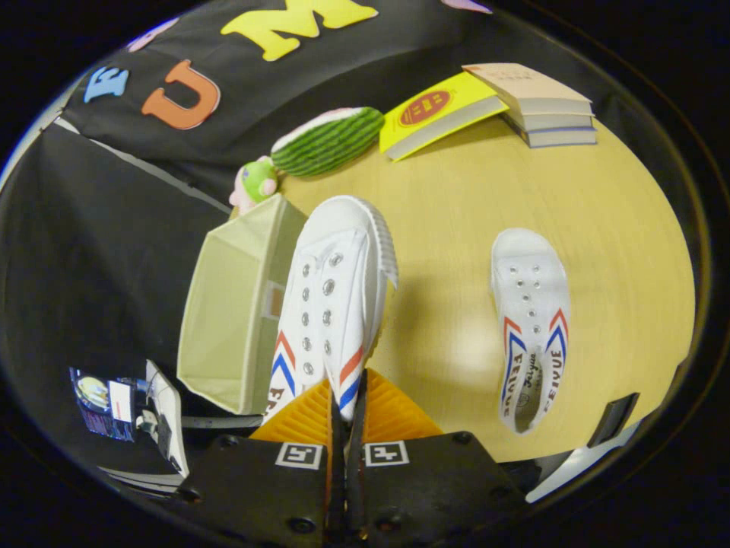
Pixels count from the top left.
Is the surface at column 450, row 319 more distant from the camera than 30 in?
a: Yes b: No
b

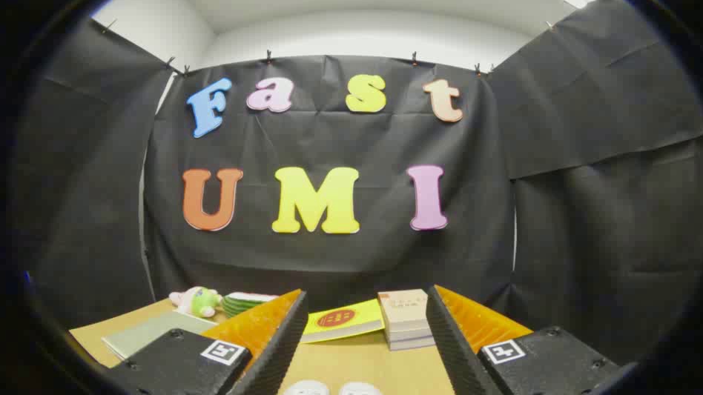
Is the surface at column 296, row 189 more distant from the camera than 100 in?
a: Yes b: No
b

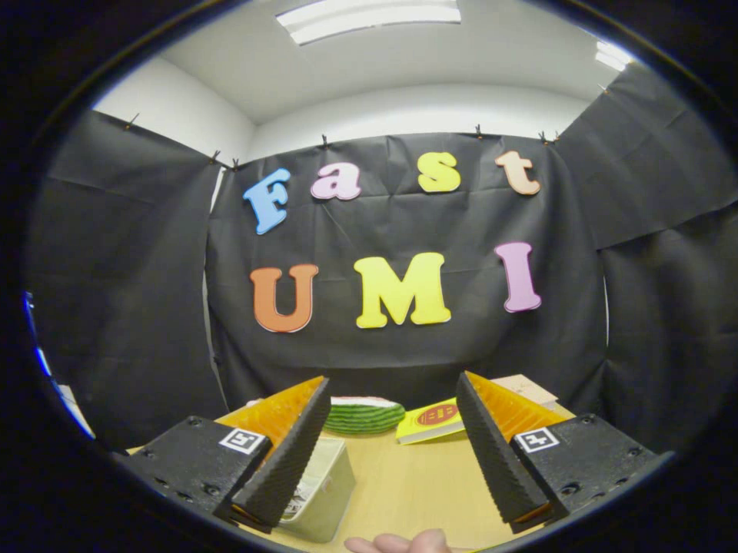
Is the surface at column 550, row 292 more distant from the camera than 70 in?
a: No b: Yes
a

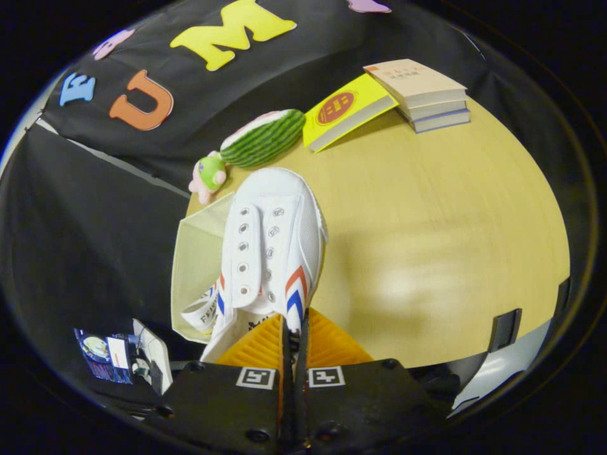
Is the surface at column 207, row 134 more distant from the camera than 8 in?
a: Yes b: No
a

